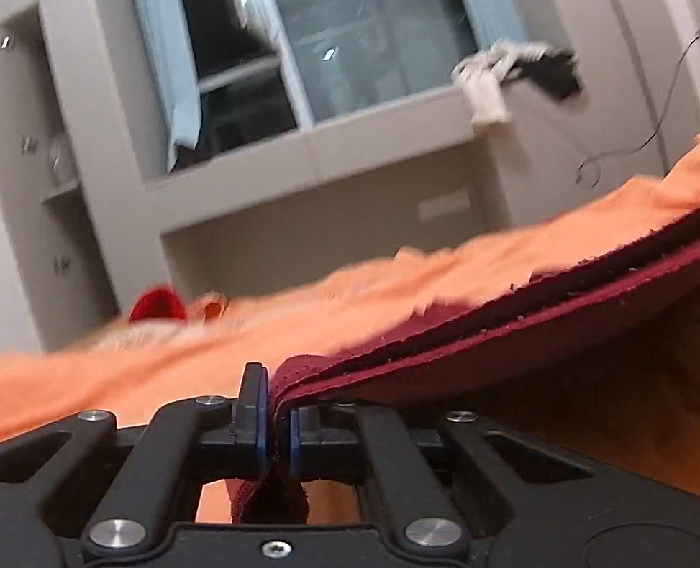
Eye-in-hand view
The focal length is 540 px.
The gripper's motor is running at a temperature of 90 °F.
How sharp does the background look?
Somewhat soft and blurry

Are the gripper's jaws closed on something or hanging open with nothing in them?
They are closed on a piece of dark red fabric.

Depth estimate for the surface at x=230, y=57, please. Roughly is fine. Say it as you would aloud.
two hundred sixty-nine centimetres

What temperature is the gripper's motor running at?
90 °F

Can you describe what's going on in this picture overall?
A black two-fingered gripper is pinching a dark red piece of fabric above an orange-covered surface that looks like a bed. Behind it is a tilted view of a room with pale walls, a window with light blue curtains, and some clothing draped by the window.

